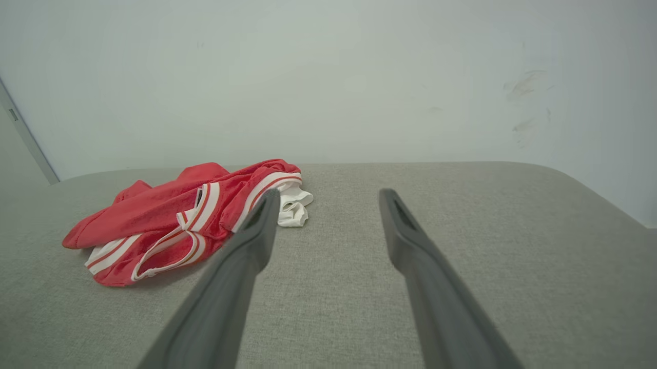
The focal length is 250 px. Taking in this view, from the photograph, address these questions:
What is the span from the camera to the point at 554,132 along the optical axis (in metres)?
0.57

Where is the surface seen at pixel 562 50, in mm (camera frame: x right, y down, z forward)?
(492, -276, 495)

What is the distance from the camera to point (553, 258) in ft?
0.81

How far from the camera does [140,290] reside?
0.25m

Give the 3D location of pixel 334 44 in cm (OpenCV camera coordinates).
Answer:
(1.6, -30.8, 55.3)

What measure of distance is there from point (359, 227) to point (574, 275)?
215mm

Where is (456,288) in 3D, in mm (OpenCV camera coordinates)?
(33, 27, 64)

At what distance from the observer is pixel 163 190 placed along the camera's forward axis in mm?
334

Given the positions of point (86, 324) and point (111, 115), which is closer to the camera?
point (86, 324)

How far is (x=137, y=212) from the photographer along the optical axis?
0.29 metres

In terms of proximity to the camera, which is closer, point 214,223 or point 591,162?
point 214,223

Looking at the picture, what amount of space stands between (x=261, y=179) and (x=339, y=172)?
161 mm

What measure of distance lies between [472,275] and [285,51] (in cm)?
56.9

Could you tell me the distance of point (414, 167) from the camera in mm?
453

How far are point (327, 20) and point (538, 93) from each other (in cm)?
49.3

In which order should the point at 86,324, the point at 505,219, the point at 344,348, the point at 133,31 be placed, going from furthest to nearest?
the point at 133,31
the point at 505,219
the point at 86,324
the point at 344,348

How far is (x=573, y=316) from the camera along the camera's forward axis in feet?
0.64

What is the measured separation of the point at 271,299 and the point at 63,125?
0.99 metres

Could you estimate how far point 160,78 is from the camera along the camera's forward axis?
64.1 centimetres

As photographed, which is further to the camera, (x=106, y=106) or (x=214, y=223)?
(x=106, y=106)

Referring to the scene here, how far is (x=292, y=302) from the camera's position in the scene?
0.23 meters

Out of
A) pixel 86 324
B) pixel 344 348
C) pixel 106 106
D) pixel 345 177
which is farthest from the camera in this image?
pixel 106 106

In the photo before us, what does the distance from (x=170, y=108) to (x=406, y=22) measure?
2.074ft
